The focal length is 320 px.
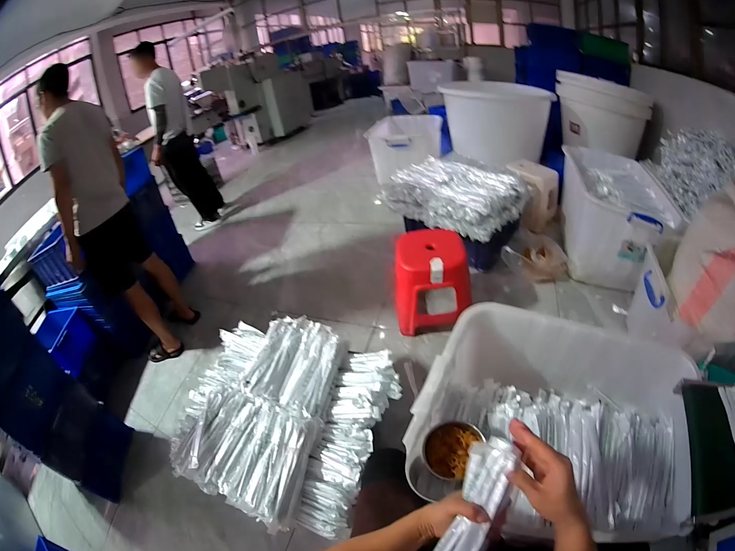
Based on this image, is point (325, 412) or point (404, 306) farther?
point (404, 306)

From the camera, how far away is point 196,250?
204.1 centimetres

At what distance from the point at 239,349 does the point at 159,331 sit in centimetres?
74.6

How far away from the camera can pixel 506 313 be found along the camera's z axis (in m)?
0.723

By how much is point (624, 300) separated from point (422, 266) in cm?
104.2

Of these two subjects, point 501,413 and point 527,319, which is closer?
point 501,413

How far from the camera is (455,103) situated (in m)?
1.723

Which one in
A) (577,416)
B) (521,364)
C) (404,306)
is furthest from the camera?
(404,306)

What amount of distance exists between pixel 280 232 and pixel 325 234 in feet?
1.146

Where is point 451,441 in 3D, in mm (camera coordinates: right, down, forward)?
(168, 336, 557)

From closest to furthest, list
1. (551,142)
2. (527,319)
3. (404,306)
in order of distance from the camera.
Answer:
(527,319)
(404,306)
(551,142)

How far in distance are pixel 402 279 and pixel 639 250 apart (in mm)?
1029

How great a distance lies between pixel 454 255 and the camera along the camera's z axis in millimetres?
1089

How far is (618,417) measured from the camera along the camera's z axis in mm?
512

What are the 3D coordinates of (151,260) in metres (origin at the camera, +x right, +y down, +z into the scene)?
(-1.073, -0.092, 1.284)

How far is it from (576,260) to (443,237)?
0.691m

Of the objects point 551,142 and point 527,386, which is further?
point 551,142

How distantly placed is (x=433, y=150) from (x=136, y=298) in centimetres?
199.7

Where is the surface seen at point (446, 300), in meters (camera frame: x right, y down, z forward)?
(0.348, 0.110, 1.360)

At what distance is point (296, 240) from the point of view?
1877 millimetres

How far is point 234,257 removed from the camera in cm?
185.3

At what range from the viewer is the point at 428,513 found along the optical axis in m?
0.312

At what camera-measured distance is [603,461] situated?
1.448ft
